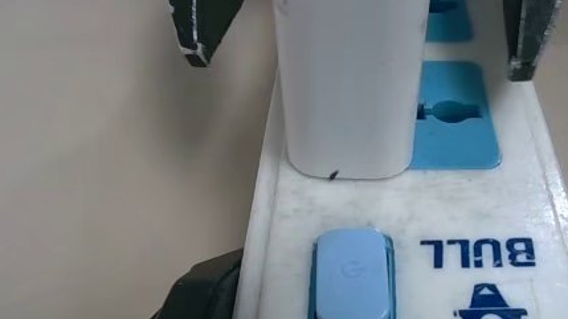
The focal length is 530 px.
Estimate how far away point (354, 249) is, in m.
0.080
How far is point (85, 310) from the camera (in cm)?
10.7
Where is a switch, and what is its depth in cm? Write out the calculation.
Position in the image: (352, 298)
Endpoints: (315, 286), (389, 283)
Size in pixels = √((389 - 315)² + (286 - 283)²) = 74 px
Physical size ≈ 1.1 cm
Depth = focal length · physical size / size in pixels = 530 · 1.1 / 74 = 7.9 cm
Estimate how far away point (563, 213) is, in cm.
8.9
